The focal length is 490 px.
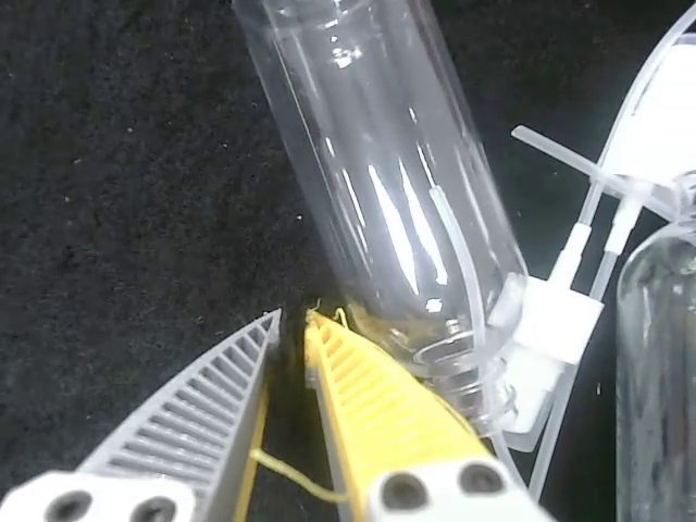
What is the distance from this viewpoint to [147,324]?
0.138 meters

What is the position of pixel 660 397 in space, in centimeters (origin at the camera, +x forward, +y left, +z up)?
(13.5, -8.9, -3.9)

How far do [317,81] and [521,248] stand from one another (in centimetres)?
7.3

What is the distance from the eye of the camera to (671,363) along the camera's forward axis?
0.442ft

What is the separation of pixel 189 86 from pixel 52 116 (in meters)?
0.039

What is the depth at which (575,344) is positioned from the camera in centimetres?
13.1

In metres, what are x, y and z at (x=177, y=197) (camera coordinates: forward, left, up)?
(0.139, 0.044, 0.016)

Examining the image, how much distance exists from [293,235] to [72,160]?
0.212 feet

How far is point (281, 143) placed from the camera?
14.2 cm

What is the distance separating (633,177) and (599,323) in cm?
4.2

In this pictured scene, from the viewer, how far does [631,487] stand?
13.5cm

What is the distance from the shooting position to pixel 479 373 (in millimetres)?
130

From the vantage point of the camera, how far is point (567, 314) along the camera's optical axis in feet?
0.429

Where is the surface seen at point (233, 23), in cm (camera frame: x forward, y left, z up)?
(14.3, 2.9, 6.6)

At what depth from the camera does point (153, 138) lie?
5.50 inches

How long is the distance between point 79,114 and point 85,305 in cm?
5.3

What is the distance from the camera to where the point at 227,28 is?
14.2 cm

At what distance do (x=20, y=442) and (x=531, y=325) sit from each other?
142 mm
